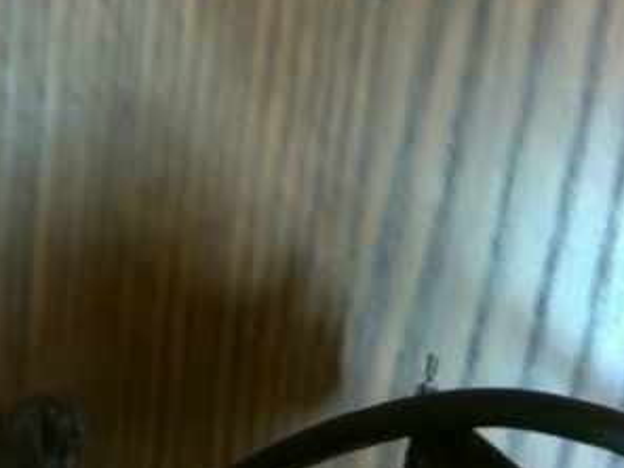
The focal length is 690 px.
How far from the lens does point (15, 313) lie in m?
0.10

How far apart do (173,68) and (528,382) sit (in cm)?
7.7

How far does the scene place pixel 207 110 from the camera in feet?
0.34

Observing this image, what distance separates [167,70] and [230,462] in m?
0.07

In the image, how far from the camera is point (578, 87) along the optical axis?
0.11 metres

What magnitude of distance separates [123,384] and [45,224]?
0.094ft

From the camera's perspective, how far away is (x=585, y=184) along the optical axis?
0.11 metres

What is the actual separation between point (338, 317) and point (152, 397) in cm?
3.3

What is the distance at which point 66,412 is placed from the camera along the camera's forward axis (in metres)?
0.09

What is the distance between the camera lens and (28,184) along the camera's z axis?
3.96 inches

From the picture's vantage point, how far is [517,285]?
116 mm

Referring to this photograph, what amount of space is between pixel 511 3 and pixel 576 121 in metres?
0.02

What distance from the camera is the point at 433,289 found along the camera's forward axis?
0.11 meters

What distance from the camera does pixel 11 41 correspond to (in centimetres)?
9.5

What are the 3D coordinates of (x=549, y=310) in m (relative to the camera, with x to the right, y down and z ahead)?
(0.038, 0.012, 0.117)

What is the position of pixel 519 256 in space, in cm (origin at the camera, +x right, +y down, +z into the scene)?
(3.3, 0.3, 11.4)

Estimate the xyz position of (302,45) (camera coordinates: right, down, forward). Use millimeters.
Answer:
(-2, -29, 102)

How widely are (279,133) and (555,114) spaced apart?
0.04 metres
